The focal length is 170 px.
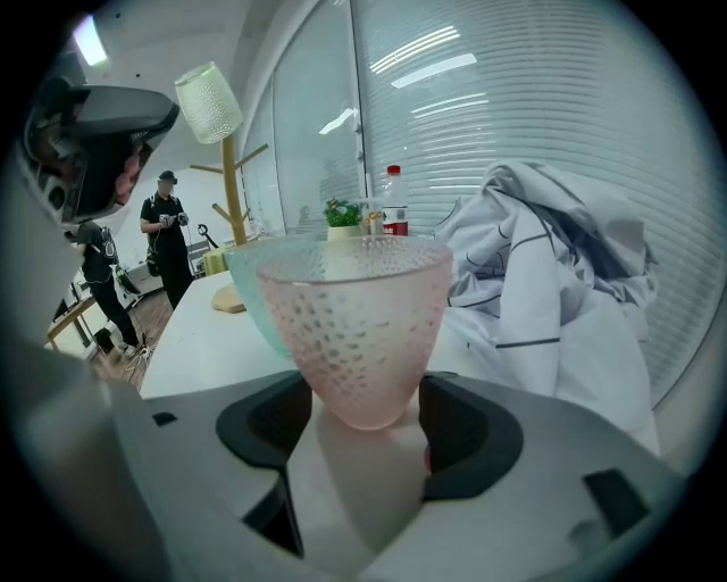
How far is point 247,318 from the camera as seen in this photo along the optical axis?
0.653 feet

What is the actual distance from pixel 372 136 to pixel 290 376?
0.680 m

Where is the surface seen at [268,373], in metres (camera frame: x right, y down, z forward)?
(-0.080, 0.072, 0.123)

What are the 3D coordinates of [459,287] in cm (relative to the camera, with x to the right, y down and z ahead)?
(10.5, 0.0, 17.5)

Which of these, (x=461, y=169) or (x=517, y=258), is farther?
(x=461, y=169)

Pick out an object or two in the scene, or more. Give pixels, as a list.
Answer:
- pink cup [358, 312]

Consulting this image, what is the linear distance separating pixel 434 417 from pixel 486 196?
0.260 meters

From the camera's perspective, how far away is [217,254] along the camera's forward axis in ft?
4.117

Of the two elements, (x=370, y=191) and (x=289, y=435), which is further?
(x=370, y=191)

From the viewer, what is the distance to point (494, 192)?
0.176 meters

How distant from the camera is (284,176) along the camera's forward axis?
3.591 ft

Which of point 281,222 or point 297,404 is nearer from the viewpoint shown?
point 297,404

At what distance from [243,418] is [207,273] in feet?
6.382

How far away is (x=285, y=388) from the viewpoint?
65 millimetres

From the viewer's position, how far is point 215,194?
8.845 ft

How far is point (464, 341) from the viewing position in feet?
0.455

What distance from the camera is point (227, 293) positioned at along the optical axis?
25.2cm

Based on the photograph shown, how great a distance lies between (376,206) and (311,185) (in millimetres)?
645
